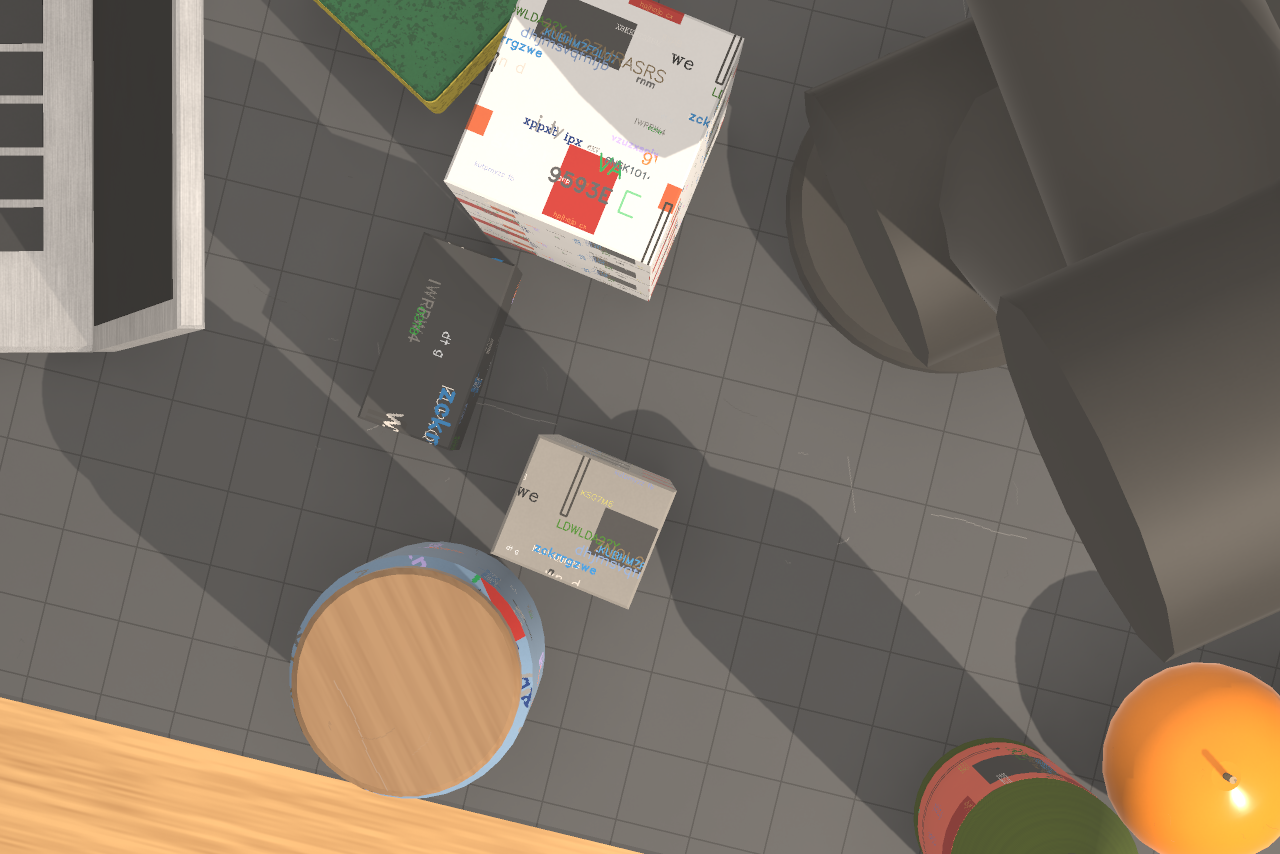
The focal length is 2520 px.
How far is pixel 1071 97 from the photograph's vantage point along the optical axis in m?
0.606

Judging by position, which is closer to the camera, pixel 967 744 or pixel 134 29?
pixel 134 29

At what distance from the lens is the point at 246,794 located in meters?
1.683

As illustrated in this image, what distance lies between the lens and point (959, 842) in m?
0.814

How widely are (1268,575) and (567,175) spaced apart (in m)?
0.272

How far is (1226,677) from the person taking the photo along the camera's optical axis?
886 mm

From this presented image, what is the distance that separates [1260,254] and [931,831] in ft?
1.252

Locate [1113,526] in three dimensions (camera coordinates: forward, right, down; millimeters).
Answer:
(559, 105, 22)

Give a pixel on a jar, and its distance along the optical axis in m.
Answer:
[417,669], 0.804 m

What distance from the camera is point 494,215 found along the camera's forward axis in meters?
0.802

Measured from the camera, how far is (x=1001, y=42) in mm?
640

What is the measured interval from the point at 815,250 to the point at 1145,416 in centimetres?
37.8

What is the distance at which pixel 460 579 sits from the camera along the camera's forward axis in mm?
814

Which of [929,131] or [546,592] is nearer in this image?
[929,131]

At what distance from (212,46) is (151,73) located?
165 millimetres

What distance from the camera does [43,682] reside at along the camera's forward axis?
935 mm

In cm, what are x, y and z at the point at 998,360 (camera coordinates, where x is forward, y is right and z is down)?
(90.2, 12.8, -2.4)

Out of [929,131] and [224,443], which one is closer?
[929,131]
